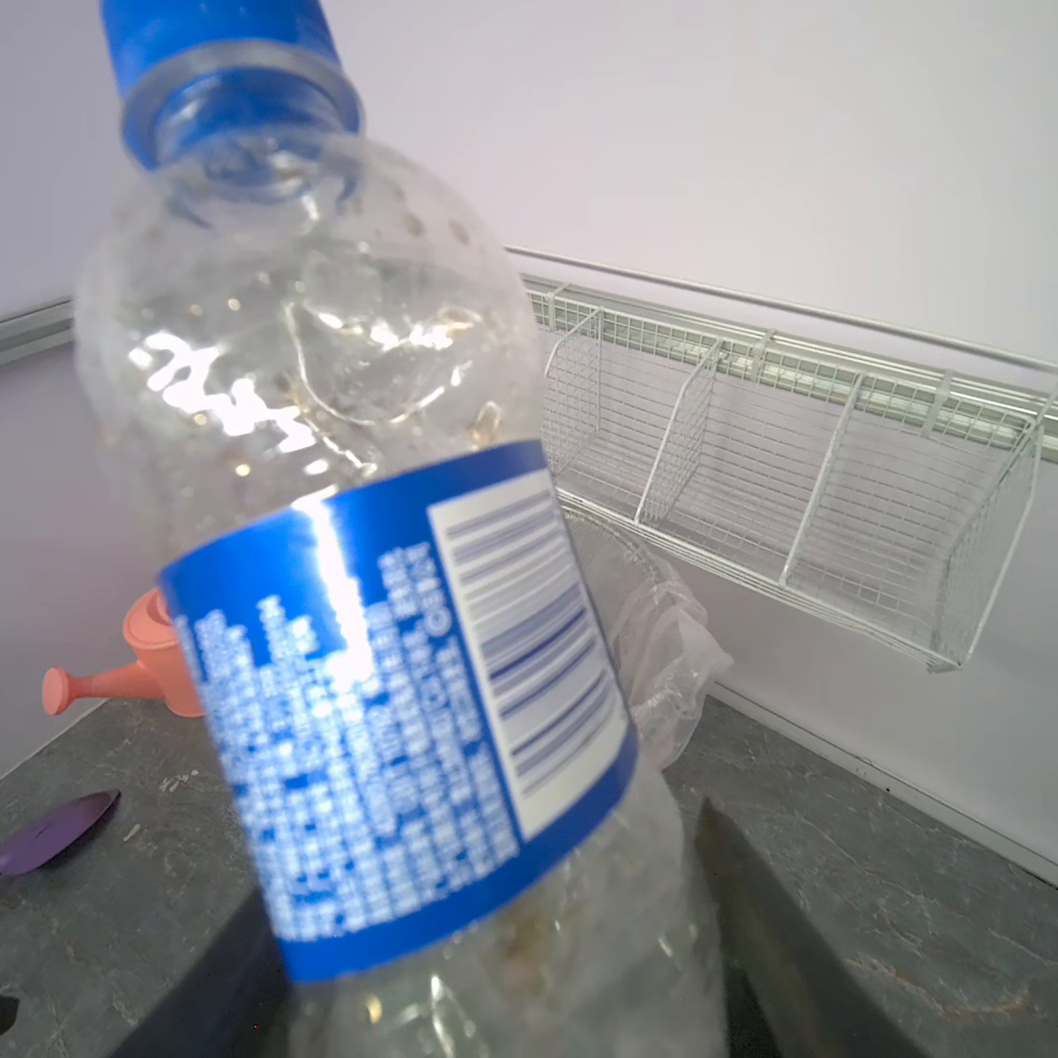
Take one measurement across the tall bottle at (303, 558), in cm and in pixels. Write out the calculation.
Physical span ≈ 4.3 cm
Opposite edges: (167, 599), (551, 485)
Span in pixels = √((551 − 167)² + (599 − 485)²) = 401 px
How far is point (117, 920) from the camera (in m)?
0.534
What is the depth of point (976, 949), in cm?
50.6
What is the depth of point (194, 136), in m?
0.071
